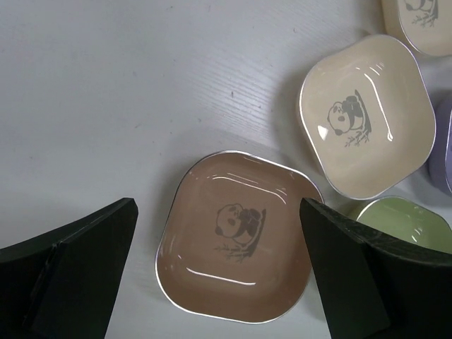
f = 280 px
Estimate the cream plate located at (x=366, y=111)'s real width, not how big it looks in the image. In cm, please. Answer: Probably around 12.7 centimetres.
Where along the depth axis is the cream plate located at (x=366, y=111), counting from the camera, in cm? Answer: Roughly 30.0 centimetres.
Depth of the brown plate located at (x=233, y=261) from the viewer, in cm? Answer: Estimated at 27.0 centimetres.
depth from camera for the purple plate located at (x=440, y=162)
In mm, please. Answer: About 297 millimetres.
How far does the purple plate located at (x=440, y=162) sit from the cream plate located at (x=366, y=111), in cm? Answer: Looks like 9.7 centimetres.
